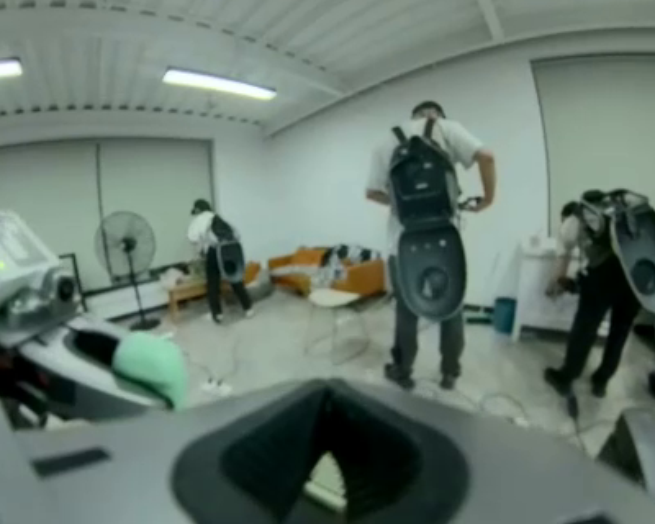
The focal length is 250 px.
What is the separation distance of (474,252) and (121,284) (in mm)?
4582

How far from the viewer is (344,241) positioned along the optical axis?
357.4cm

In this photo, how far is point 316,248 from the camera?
3.829m

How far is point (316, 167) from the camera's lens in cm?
367.4

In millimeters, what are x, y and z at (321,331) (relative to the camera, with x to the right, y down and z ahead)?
(-58, 708, 2448)

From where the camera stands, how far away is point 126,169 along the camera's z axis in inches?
115.45

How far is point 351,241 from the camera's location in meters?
3.494

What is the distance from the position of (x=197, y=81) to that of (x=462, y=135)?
233.5cm

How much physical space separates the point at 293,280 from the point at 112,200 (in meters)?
2.957

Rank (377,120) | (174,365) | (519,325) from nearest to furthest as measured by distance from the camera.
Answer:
1. (174,365)
2. (519,325)
3. (377,120)

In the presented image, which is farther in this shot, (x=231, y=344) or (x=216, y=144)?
(x=216, y=144)

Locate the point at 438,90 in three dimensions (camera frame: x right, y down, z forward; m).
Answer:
(1.200, -1.864, 2.227)

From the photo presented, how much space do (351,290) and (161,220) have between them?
10.213ft

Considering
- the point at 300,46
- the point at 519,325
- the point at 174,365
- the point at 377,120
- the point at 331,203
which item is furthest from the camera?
the point at 331,203

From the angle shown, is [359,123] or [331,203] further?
[331,203]

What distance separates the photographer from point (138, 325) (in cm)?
263.9

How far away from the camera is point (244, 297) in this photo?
292.0 cm

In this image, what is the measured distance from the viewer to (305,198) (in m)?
3.956

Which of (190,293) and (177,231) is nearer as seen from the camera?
(190,293)

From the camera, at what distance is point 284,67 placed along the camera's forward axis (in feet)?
7.148

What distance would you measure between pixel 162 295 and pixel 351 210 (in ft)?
10.200

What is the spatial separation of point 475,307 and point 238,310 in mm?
2954

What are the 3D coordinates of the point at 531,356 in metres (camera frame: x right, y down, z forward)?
(1.579, 0.735, 1.520)
